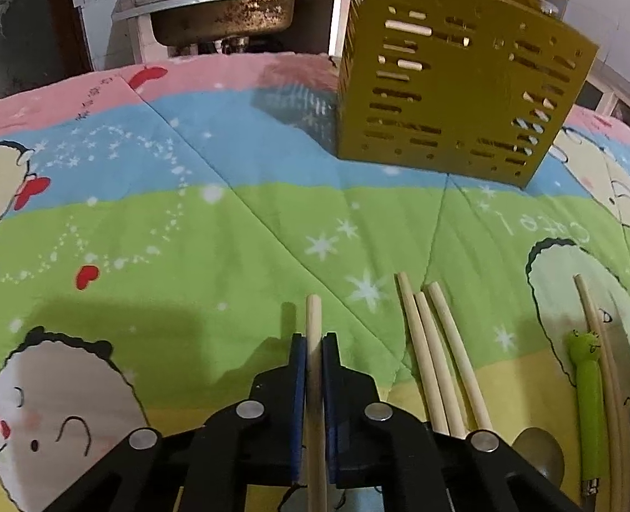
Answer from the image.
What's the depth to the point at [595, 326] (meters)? 0.145 meters
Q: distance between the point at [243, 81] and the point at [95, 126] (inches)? 5.1 inches
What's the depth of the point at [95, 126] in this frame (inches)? 8.6 inches
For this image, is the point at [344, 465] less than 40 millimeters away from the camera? no
